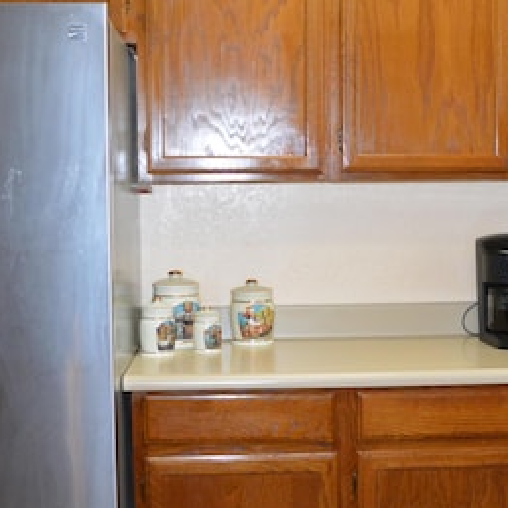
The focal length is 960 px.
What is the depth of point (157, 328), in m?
2.646
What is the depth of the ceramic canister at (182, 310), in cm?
274.2
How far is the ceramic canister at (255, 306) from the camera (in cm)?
281.6
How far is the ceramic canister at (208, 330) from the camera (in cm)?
274.6
